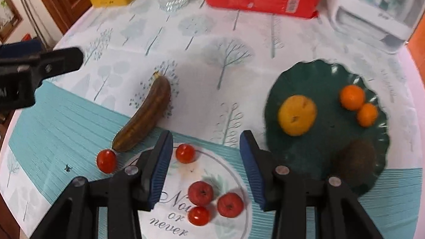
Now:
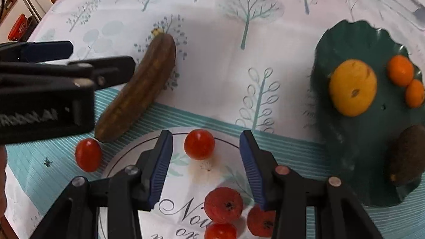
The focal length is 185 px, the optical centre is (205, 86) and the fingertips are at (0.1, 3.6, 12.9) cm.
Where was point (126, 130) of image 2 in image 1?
[136, 144]
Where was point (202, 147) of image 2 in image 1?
[187, 155]
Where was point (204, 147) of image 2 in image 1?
[188, 155]
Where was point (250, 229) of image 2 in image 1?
[218, 211]
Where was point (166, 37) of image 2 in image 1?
[163, 80]
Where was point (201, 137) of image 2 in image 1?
[186, 149]
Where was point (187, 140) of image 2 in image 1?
[177, 150]
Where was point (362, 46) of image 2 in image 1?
[317, 79]
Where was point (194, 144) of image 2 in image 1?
[181, 153]
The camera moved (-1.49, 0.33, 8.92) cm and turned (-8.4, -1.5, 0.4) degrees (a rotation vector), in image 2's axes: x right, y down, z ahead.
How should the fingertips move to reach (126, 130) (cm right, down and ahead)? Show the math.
In image 1: (136, 144)
Lens distortion: too large to triangulate
Depth: about 17.4 cm
Right of the camera: about -8.1 cm
Down from the camera: about 4.5 cm
Offset = (right, down, depth) - fingertips = (-8.1, 4.5, 17.4) - (0.1, 3.6, 12.9) = (-8.2, 0.9, 4.5) cm
Between the fingers? no
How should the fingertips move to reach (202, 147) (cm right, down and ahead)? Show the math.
In image 1: (187, 155)
Lens distortion: too large to triangulate
Depth: about 14.7 cm
Right of the camera: about -0.3 cm
Down from the camera: about 5.0 cm
Offset = (right, down, depth) - fingertips = (-0.3, 5.0, 14.7) - (0.1, 3.6, 12.9) = (-0.4, 1.4, 1.8) cm
Between the fingers? maybe
